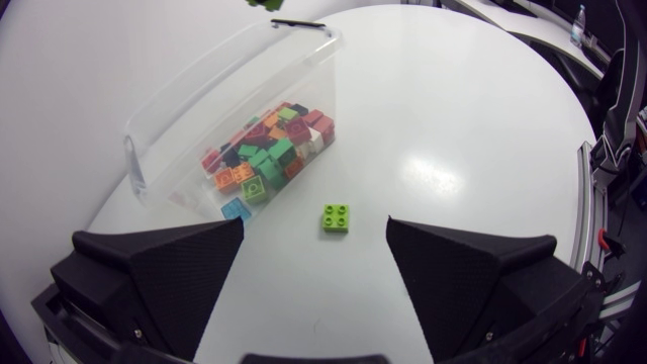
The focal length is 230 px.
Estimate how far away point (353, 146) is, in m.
0.36
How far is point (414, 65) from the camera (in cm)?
45.5
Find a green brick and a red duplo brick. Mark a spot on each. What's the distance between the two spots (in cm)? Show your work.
Green brick: pixel (336, 211), depth ≈ 28.5 cm
Red duplo brick: pixel (297, 130), depth ≈ 28.8 cm
Difference in the image plane ≈ 11.3 cm
Depth difference = 28.8 - 28.5 = 0.3 cm
Total distance = √(difference in the image plane² + depth difference²) = √(11.3² + 0.3²) = 11.3 cm
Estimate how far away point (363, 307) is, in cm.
22.7
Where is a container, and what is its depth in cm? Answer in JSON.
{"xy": [227, 132], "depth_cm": 18.8}
